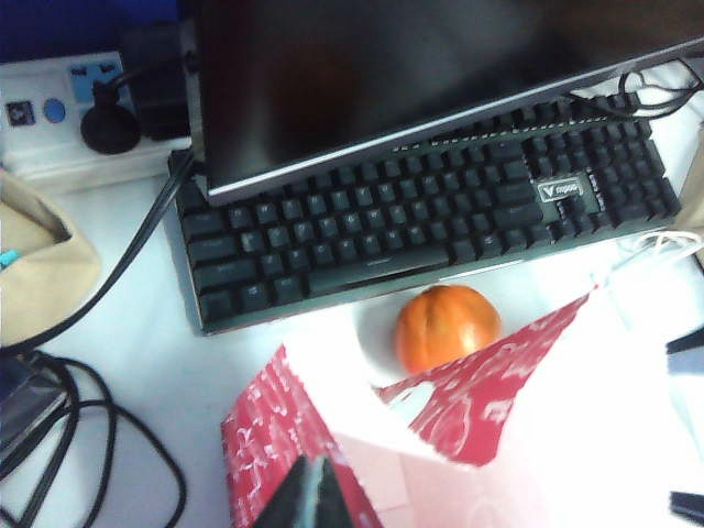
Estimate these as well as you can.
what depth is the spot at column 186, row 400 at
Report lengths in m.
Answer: 0.341
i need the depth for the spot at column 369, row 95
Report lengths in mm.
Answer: 234
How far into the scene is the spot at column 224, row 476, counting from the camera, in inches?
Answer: 13.0
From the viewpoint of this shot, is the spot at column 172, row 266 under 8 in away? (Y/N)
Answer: N
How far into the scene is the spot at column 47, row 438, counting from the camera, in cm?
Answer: 31.2
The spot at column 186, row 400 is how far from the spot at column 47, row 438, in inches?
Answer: 3.3
